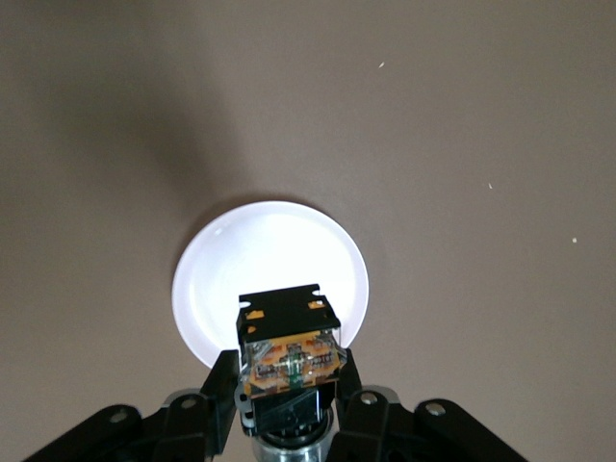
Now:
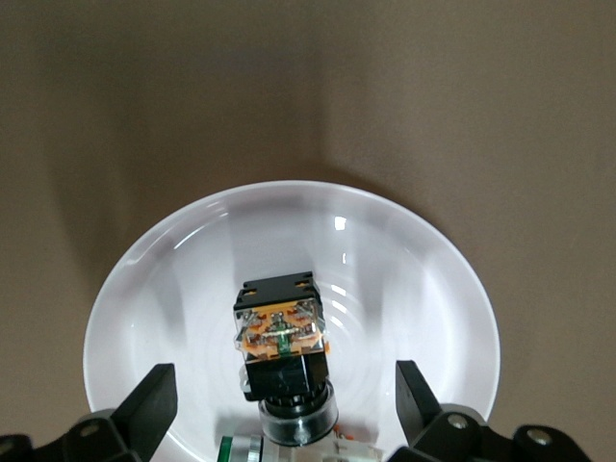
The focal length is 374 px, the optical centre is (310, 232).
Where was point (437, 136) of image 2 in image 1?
[298, 166]
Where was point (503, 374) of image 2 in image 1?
[376, 265]
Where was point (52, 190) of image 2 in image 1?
[135, 246]
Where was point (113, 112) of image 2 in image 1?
[153, 203]
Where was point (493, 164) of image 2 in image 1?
[328, 169]
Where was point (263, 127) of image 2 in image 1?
[221, 188]
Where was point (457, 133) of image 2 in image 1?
[306, 162]
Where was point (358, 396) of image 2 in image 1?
hidden
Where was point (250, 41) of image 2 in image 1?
[204, 154]
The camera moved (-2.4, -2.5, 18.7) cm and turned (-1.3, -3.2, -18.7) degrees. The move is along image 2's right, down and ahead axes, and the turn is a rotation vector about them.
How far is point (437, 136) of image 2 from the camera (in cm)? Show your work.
Match in image 1: (298, 166)
Lens distortion: small
Corrected for the turn = (298, 166) rotated by (1.3, 3.2, 18.7) degrees = (342, 160)
Disparity in x = 342 - 437 = -95 px
Pixels from centre = 342 - 310 = 32 px
Depth = (focal length * move right - pixels from centre * move ahead) / disparity = (374 * (-2.4) - 32 * 18.7) / (-95) = (-897.6 - 598.4) / (-95) = -1496 / (-95) = 15.7 cm
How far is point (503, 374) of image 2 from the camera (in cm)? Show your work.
Match in image 1: (376, 265)
Lens distortion: small
Corrected for the turn = (376, 265) rotated by (1.3, 3.2, 18.7) degrees = (384, 280)
Disparity in x = 384 - 503 = -119 px
Pixels from centre = 384 - 310 = 74 px
Depth = (focal length * move right - pixels from centre * move ahead) / disparity = (374 * (-2.4) - 74 * 18.7) / (-119) = (-897.6 - 1383.8) / (-119) = -2281.4 / (-119) = 19.2 cm
